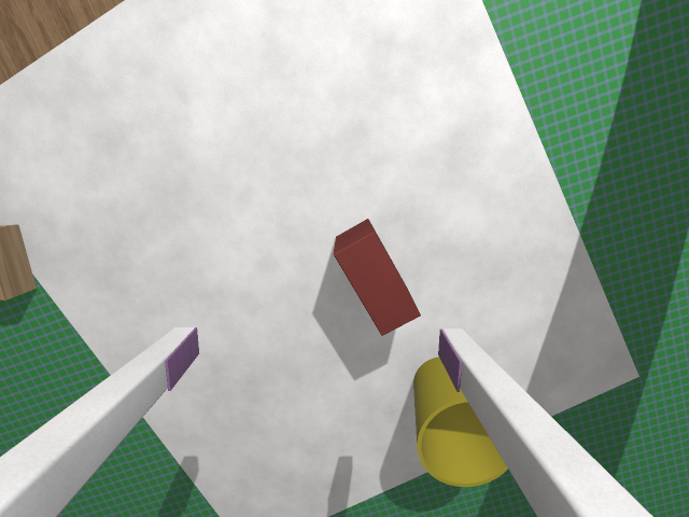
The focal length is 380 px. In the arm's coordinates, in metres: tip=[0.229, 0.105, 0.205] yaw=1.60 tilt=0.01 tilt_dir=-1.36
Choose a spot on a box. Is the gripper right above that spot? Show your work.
Box: at (375, 277)
Going straight down, the gripper lands at: (332, 254)
Offset right in the picture ≈ 0.031 m
Offset up in the picture ≈ 0.000 m
Picture right, in the arm's axes = (cos(yaw), sin(yaw)) = (cos(1.60), sin(1.60)) = (-0.029, 1.000)
Picture up, in the arm's axes = (-sin(yaw), cos(yaw)) = (-1.000, -0.029)
Move = offset right * picture right + offset up * picture up = 0.031 * (-0.029, 1.000) + 0.000 * (-1.000, -0.029) = (-0.001, 0.031) m
New position = tip + move = (0.229, 0.105) + (-0.001, 0.031) = (0.228, 0.136) m
Distance to move = sqrt((-0.001)^2 + 0.031^2) = 0.031 m
Lined up (within 0.02 m)? 0.031 >= 0.02, so no
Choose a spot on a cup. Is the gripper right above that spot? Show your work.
Cup: at (451, 432)
Going straight down, the gripper lands at: (332, 254)
Offset right in the picture ≈ 0.103 m
Offset up in the picture ≈ -0.147 m
Picture right, in the arm's axes = (cos(yaw), sin(yaw)) = (cos(1.60), sin(1.60)) = (-0.029, 1.000)
Picture up, in the arm's axes = (-sin(yaw), cos(yaw)) = (-1.000, -0.029)
Move = offset right * picture right + offset up * picture up = 0.103 * (-0.029, 1.000) + (-0.147) * (-1.000, -0.029) = (0.144, 0.107) m
New position = tip + move = (0.229, 0.105) + (0.144, 0.107) = (0.373, 0.212) m
Distance to move = sqrt(0.144^2 + 0.107^2) = 0.179 m
Lined up (within 0.02 m)? 0.179 >= 0.02, so no
